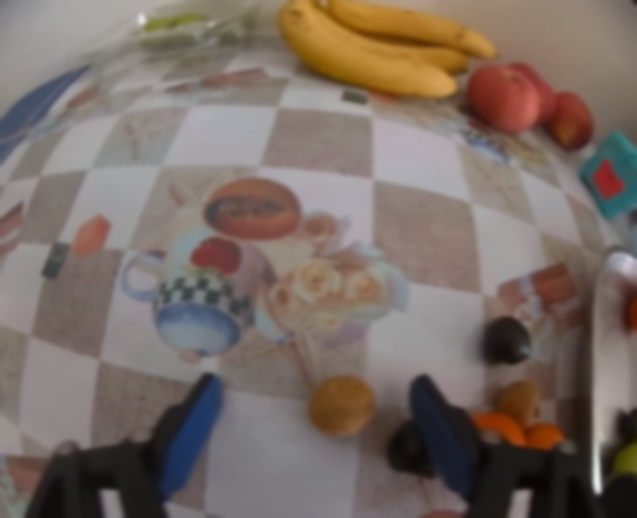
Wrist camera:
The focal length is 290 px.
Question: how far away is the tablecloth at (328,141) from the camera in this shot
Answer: 17.8 cm.

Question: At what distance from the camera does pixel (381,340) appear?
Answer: 12.9 cm.

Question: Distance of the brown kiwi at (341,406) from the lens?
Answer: 9.6 cm.

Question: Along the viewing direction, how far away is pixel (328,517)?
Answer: 9.0 cm.

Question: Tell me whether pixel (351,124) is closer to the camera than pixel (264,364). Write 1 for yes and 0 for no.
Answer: 0

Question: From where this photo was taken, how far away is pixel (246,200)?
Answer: 15.4 cm.

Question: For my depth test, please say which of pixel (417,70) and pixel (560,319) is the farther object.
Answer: Pixel (417,70).

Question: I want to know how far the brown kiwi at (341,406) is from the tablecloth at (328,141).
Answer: 15.4 cm.

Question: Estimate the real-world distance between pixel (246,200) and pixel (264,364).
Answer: 8.8 cm.

